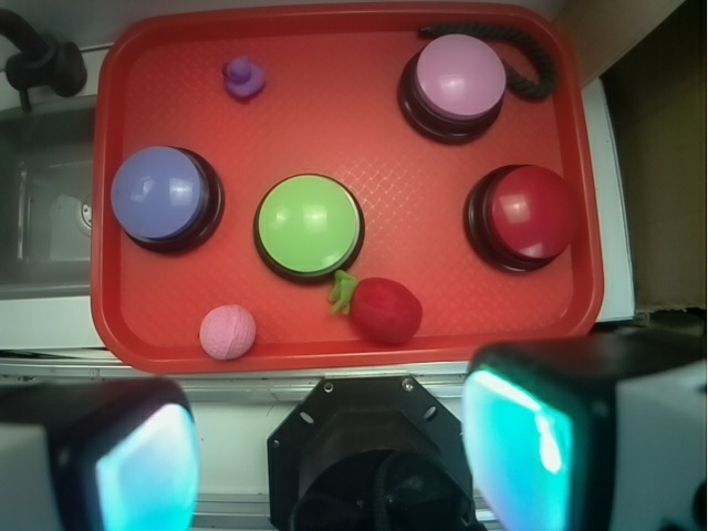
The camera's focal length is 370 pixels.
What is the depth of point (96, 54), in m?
0.32
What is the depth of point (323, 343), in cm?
29.2
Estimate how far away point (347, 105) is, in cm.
30.7
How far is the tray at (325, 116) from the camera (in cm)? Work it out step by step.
Real size ≈ 41.4 cm
Edge pixels: (93, 198), (589, 173)
Apparent size = √((589 − 93)² + (198 − 173)²) = 497 px
Distance from the camera = focal length × real size / apparent size = 370 × 41.4 / 497 = 30.8 cm
